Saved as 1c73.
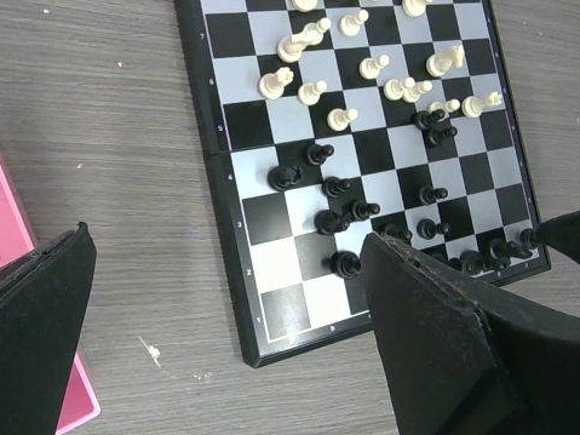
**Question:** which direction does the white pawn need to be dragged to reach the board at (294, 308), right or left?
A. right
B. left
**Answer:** B

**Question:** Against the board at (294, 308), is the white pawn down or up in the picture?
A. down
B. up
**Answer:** B

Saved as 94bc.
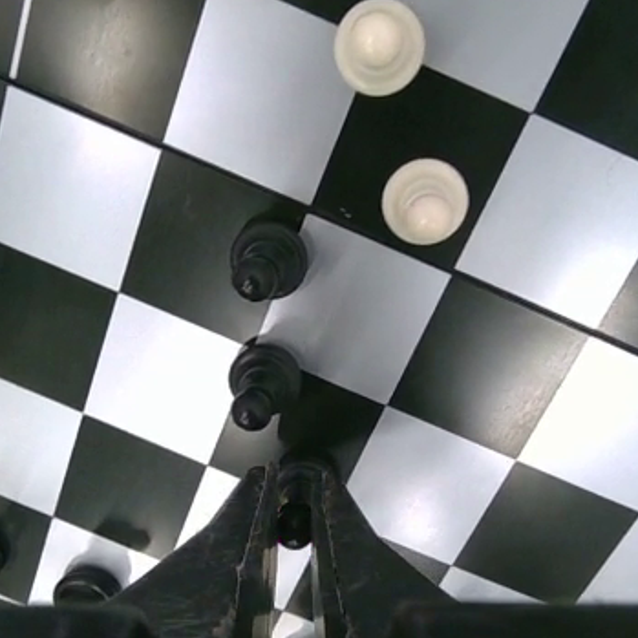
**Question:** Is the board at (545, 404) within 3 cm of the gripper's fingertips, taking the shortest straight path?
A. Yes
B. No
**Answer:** B

